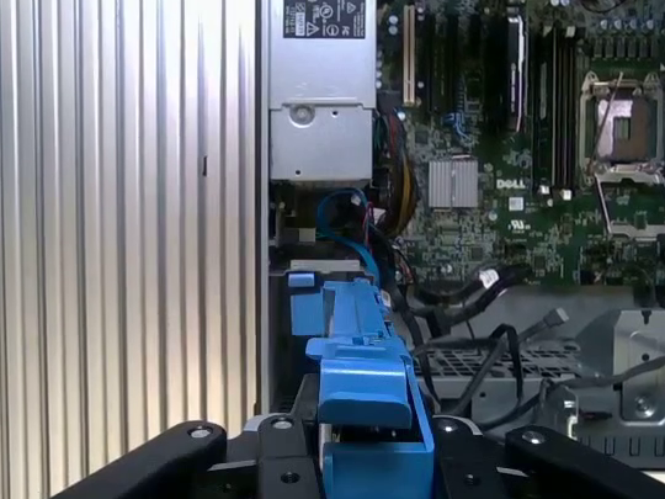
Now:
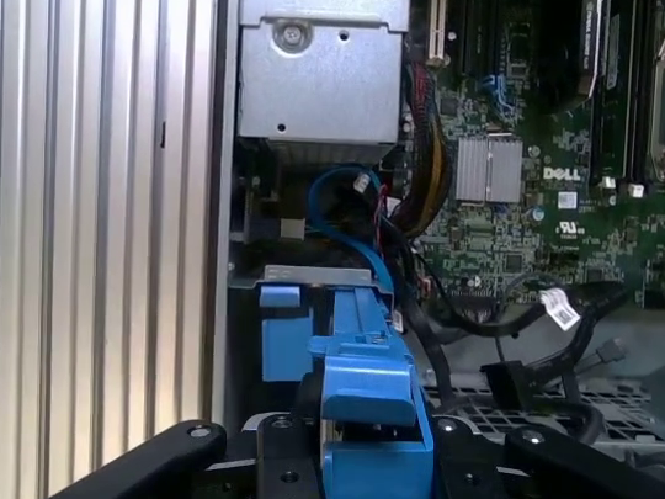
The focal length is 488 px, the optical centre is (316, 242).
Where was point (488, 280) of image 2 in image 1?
[457, 267]
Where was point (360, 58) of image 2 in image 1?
[345, 126]
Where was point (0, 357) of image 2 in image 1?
[89, 340]
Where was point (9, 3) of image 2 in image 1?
[86, 72]
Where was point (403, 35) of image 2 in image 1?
[373, 107]
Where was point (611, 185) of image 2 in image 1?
[546, 191]
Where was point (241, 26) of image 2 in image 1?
[270, 109]
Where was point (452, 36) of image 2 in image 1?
[420, 84]
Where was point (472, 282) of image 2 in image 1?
[444, 269]
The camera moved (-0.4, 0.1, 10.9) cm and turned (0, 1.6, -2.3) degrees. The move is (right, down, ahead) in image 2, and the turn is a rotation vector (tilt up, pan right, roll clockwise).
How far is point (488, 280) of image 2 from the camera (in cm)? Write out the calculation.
Match in image 1: (457, 267)
Lens distortion: small
Without the rotation = (457, 267) rotated by (0, -1.6, 2.3) degrees = (441, 272)
Disparity in x = 441 - 488 = -47 px
Pixels from centre = 441 - 316 = 125 px
Depth = (focal length * move right - pixels from centre * move ahead) / disparity = (488 * (-0.4) - 125 * 10.9) / (-47) = (-195.2 - 1362.5) / (-47) = -1557.7 / (-47) = 33.1 cm
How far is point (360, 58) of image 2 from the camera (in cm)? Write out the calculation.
Match in image 1: (345, 126)
Lens distortion: small
Without the rotation = (345, 126) rotated by (0, -1.6, 2.3) degrees = (336, 127)
Disparity in y = 127 - 58 = 69 px
Pixels from centre = 127 - 242 = -115 px
Depth = (focal length * move down - pixels from centre * move ahead) / disparity = (488 * 0.1 - (-115) * 10.9) / 69 = (48.8 - (-1253.5)) / 69 = 1302.3 / 69 = 18.9 cm
